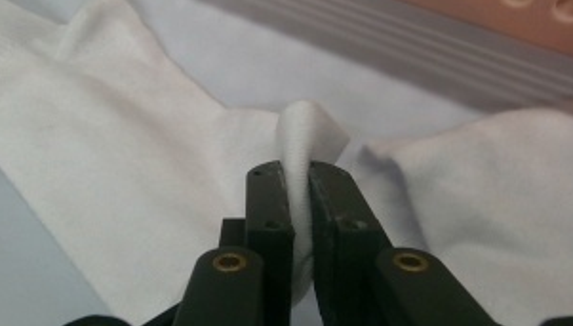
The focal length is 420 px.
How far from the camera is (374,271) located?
0.071 meters

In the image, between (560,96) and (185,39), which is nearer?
(560,96)

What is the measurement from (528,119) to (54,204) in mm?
157

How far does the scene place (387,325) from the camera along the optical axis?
0.227 feet

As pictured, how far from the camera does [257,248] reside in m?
0.077

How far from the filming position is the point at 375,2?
6.56 inches

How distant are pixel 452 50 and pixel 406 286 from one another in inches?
4.53

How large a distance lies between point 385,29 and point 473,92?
0.133 feet

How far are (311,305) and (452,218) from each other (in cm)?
5.3

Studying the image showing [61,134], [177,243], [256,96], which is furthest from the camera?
[256,96]

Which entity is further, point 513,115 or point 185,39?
point 185,39

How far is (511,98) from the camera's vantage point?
0.145 meters

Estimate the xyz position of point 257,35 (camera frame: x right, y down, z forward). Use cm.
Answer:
(-1.2, -5.3, 17.3)

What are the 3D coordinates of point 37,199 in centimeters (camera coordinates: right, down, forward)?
(-8.9, 1.3, 14.2)

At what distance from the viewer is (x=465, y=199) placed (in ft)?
0.326

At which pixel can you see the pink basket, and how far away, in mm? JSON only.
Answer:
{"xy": [526, 4], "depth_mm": 133}

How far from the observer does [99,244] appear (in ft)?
0.440

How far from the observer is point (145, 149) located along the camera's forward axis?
14.2 centimetres
